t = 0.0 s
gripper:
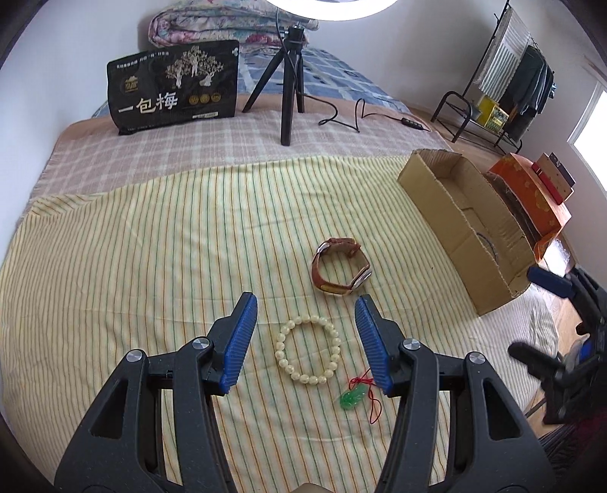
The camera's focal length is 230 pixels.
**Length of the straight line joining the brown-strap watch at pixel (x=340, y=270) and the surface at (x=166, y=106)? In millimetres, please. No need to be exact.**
373 mm

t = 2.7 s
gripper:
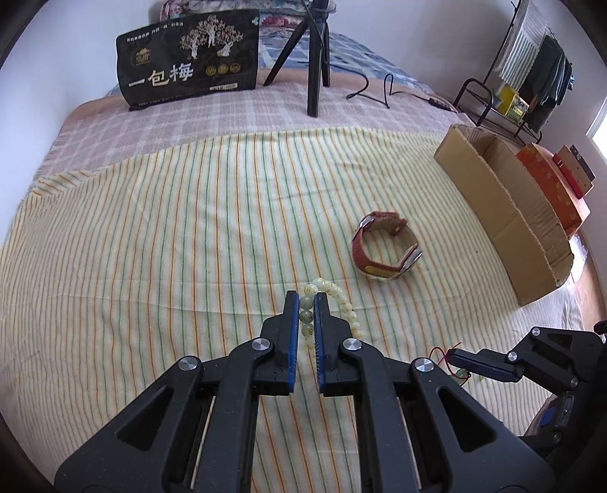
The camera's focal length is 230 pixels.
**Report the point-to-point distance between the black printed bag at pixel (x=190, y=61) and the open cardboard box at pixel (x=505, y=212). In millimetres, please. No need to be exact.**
477 mm

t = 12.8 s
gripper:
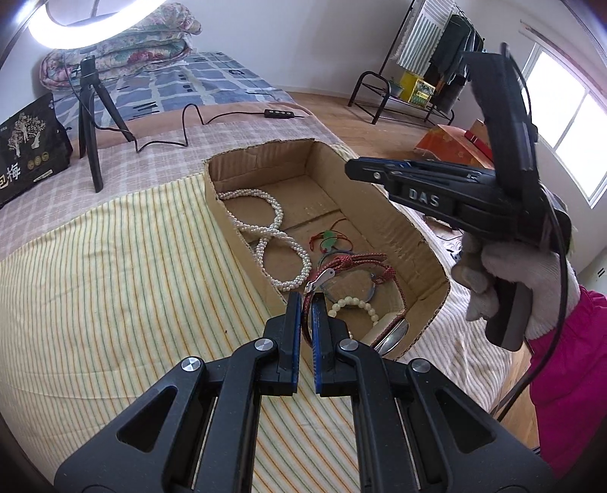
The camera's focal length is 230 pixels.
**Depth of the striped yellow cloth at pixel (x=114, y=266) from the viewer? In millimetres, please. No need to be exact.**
183 mm

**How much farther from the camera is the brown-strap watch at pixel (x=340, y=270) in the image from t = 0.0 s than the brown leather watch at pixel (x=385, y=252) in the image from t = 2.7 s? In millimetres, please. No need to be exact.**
42 mm

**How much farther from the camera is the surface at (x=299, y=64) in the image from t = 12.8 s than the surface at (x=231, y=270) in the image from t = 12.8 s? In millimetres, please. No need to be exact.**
1186 mm

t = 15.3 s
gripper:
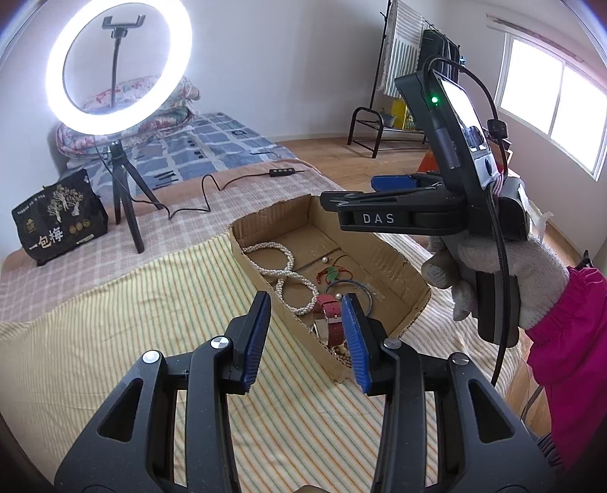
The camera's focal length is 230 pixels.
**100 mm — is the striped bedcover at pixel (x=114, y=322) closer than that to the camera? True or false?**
false

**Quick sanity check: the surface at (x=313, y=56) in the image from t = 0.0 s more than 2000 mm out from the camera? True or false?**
false

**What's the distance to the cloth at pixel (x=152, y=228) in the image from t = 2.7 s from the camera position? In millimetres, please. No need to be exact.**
168 mm

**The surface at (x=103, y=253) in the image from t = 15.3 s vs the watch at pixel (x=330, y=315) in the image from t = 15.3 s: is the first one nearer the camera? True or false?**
false

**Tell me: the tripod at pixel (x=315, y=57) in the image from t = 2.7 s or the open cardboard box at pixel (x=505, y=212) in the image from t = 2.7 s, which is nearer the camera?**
the open cardboard box

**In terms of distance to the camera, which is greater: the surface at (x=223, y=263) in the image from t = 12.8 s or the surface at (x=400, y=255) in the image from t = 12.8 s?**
the surface at (x=400, y=255) in the image from t = 12.8 s

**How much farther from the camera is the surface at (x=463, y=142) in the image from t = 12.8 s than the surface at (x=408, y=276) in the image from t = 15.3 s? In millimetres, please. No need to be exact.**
912 mm

